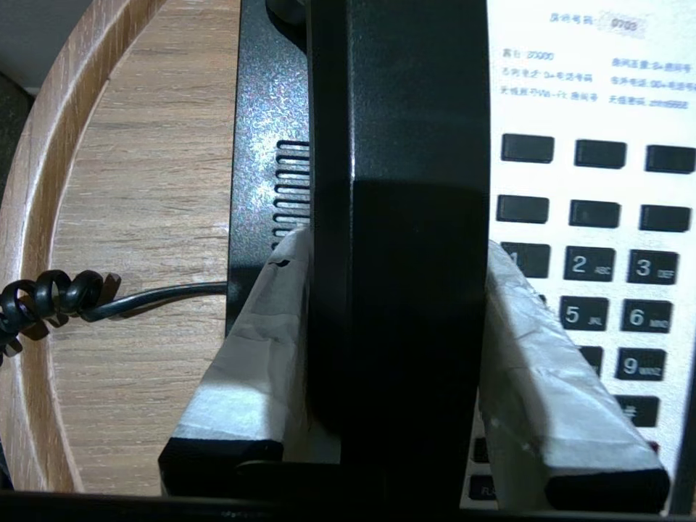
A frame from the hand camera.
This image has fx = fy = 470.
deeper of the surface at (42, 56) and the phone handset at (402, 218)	the surface at (42, 56)
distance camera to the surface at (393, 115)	0.10 meters
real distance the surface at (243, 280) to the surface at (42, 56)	0.60 meters
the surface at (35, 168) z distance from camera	0.17 meters
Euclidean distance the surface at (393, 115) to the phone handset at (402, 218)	0.02 meters
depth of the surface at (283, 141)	0.16 meters
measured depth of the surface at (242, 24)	0.16 meters
